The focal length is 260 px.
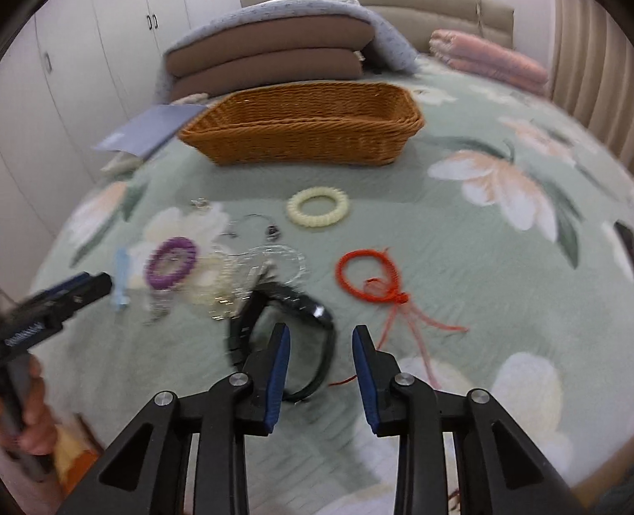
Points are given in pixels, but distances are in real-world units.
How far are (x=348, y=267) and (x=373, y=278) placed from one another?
20 millimetres

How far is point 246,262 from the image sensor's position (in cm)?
19.9

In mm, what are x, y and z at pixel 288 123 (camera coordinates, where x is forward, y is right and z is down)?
(223, -28, -130)

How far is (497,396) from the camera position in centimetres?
11.2

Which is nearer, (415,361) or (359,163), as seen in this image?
(415,361)

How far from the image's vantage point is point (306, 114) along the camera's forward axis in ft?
1.15

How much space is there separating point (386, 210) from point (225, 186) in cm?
17.8

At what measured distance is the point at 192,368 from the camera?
0.15 metres

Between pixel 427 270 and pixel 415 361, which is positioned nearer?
pixel 415 361

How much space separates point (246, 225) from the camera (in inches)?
8.90

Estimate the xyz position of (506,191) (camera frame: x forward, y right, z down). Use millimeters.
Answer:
(228, 218, -79)

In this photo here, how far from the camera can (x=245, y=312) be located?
0.14m

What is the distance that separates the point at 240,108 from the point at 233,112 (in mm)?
17

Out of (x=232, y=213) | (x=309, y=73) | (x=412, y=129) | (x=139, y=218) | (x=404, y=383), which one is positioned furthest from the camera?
(x=309, y=73)

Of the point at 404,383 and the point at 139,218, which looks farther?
the point at 139,218

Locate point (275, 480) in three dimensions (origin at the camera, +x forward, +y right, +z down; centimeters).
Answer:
(10.2, -2.5, 12.7)

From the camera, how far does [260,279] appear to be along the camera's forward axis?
0.19 metres

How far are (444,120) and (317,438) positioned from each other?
0.47 metres

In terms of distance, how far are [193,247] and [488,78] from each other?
138.1 centimetres

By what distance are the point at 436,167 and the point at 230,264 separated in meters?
0.24

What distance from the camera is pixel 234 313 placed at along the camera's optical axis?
0.17 m

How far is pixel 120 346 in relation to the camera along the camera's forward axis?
0.522ft

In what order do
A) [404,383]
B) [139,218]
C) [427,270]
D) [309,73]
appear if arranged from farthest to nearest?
[309,73]
[139,218]
[427,270]
[404,383]
